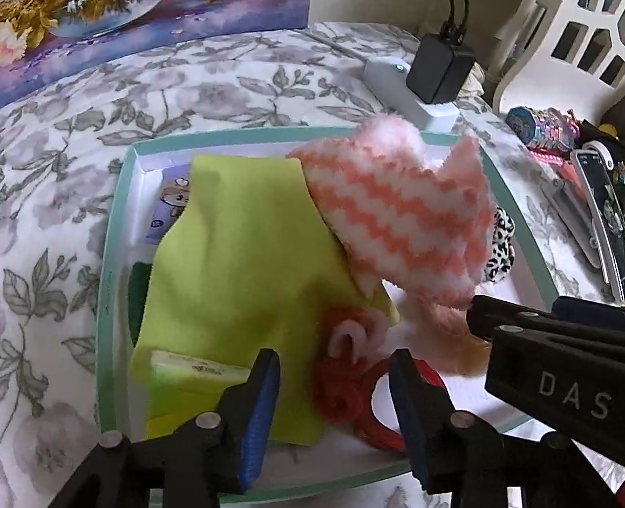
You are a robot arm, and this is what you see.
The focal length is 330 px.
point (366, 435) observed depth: 151 millimetres
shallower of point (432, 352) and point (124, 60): point (432, 352)
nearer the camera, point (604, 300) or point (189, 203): point (189, 203)
